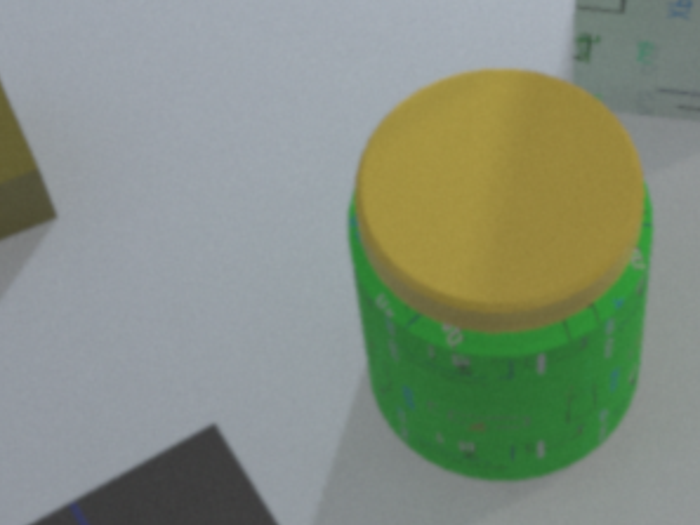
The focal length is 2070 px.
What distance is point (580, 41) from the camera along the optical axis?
0.667 m

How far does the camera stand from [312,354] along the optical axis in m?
0.661

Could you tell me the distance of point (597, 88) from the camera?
0.688 m

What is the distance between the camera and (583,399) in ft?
1.944

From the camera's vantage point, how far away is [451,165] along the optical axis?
0.564 metres

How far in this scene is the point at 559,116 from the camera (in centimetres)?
57.0
